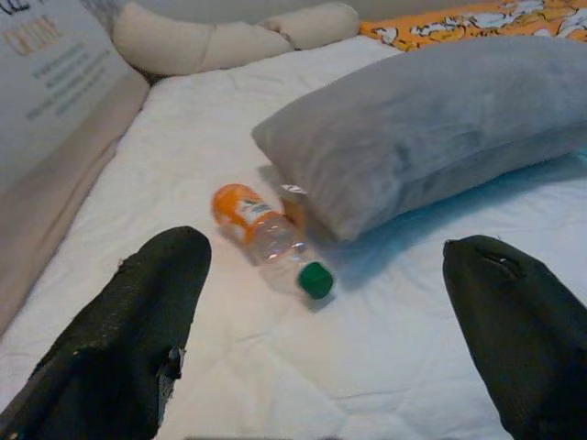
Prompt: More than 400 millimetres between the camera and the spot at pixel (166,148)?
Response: Yes

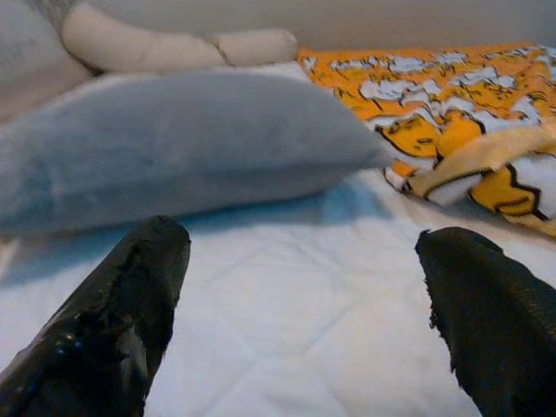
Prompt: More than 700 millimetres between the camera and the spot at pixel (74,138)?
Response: No

